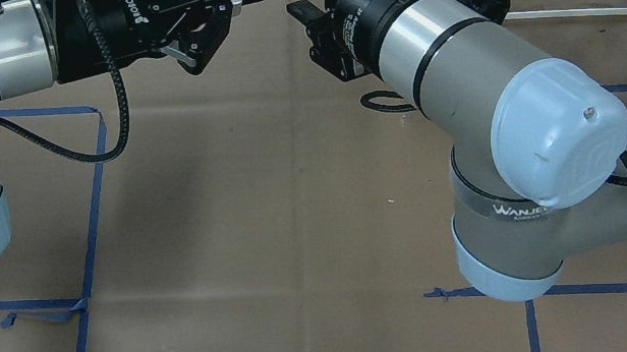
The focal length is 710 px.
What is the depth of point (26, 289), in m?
0.804
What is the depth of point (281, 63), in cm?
90.7
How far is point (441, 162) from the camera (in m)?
0.840
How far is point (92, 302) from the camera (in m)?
0.797
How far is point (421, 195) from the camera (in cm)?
82.3
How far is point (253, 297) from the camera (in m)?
0.791
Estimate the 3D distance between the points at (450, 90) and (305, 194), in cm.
42.5
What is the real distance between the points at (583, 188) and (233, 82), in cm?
55.0
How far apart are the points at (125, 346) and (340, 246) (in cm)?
26.0
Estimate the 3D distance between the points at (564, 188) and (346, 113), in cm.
48.1
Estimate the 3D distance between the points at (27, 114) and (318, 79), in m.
0.370
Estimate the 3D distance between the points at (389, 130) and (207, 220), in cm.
24.3
